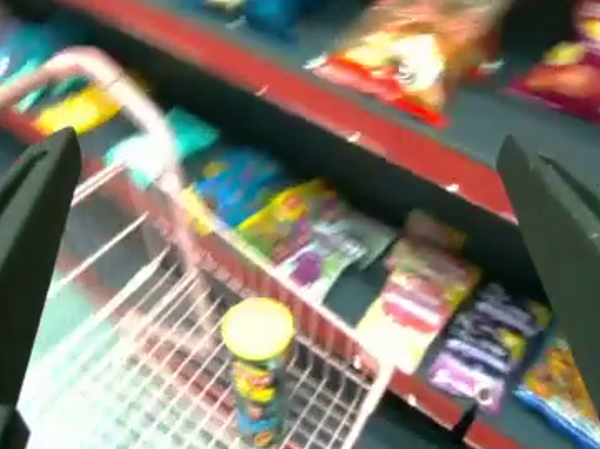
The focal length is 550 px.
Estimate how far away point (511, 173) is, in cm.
11.9
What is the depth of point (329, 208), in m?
1.083
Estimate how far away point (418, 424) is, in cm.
113.4
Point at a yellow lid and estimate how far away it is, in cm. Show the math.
Position in the image: (258, 330)
Endpoints: (221, 329), (295, 329)
Apparent size = 295 − 221 = 74 px
Real size ≈ 7.4 cm
Distance = focal length × real size / apparent size = 550 × 7.4 / 74 = 55.0 cm
